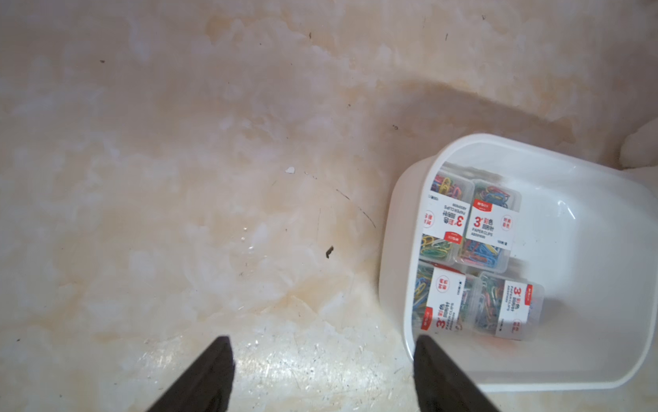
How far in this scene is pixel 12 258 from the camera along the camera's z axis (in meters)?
0.163

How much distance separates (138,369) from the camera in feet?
0.611

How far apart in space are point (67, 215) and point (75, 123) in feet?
0.187

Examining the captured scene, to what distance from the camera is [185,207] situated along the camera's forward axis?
0.190 m

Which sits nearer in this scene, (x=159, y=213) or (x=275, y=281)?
(x=159, y=213)

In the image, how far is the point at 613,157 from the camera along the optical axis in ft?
1.031

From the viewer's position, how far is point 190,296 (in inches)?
7.63

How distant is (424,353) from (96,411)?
0.753 ft

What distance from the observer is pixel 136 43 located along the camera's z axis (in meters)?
0.176

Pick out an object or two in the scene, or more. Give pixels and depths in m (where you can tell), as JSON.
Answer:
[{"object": "storage box", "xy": [389, 261]}, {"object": "desk", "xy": [143, 170], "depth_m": 0.181}]

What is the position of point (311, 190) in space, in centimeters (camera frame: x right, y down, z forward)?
(-1.5, -1.2, 21.5)

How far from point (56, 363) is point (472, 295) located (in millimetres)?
313

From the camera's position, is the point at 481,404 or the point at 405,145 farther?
the point at 405,145

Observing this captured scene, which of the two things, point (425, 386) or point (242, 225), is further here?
point (242, 225)

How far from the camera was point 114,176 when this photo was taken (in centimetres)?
17.6

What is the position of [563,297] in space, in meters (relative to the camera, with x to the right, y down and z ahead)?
(0.249, 0.091, 0.292)

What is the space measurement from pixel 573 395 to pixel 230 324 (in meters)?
0.385

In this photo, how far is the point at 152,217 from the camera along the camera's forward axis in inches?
7.25
